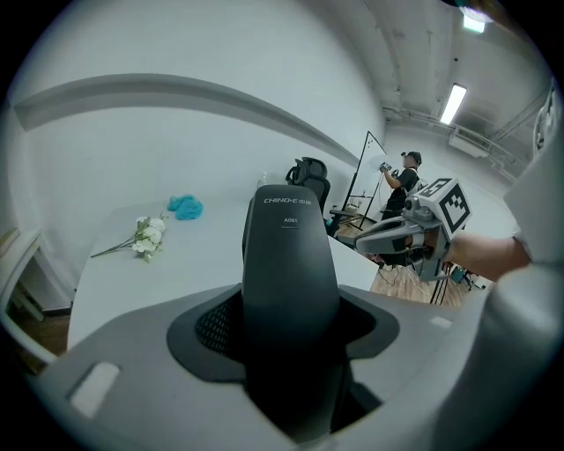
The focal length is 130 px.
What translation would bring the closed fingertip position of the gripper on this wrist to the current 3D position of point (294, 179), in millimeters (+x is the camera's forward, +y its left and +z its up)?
(753, -66, 351)

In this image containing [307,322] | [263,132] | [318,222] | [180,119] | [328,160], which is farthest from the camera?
[328,160]

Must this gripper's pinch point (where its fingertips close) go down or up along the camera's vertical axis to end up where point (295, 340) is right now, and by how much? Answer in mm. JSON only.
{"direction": "down", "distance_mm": 17}

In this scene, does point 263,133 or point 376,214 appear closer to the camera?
point 263,133

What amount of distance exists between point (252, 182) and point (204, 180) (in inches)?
16.14

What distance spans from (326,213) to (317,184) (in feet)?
4.571

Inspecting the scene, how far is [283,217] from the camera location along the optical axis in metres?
0.104

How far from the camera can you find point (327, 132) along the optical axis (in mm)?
1304

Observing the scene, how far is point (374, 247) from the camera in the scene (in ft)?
0.600

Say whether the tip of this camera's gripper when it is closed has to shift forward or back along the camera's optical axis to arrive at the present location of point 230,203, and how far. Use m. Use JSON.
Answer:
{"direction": "forward", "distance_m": 0.701}

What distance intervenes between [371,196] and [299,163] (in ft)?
7.239

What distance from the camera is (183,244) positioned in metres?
0.399

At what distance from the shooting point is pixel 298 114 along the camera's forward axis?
963 mm

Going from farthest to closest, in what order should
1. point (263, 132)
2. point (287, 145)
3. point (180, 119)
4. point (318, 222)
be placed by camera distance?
point (287, 145) > point (263, 132) > point (180, 119) > point (318, 222)

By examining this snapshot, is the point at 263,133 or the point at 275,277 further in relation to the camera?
the point at 263,133

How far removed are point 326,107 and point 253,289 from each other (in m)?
1.740

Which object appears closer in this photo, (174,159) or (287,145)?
(174,159)

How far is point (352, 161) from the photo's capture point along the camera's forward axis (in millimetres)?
2353

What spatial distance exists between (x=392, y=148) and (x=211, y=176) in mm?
4275

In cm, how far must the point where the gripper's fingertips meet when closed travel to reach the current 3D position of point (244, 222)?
55.7

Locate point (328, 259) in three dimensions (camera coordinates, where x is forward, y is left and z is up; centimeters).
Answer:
(9.1, -3.2, -2.6)

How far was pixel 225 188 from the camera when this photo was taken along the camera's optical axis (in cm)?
96.8

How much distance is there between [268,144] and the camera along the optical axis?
1066 mm

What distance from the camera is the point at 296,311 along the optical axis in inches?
2.86

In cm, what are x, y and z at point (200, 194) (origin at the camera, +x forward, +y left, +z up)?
(84.4, 58.9, 20.9)

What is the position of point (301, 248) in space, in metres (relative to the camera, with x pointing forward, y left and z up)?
(0.094, -0.013, -0.018)

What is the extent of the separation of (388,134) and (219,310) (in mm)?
4640
